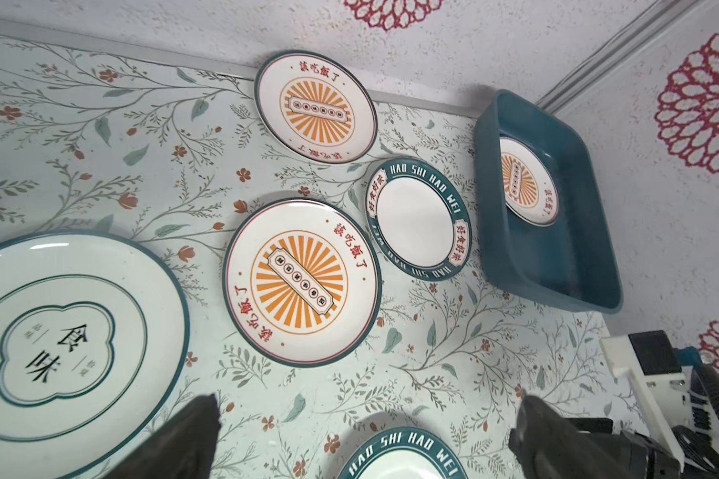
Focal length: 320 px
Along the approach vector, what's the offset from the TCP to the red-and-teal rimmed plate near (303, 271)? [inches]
Around 9.7in forward.
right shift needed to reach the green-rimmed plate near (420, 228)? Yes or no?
Yes.
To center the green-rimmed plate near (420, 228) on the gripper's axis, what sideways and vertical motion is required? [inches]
Move the gripper 3.3in right and 4.7in down.
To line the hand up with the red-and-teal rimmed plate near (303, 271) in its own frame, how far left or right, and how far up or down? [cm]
The gripper should go 6.9cm left and 11.6cm down.
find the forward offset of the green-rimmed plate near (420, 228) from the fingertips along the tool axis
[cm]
Approx. 36.2cm.
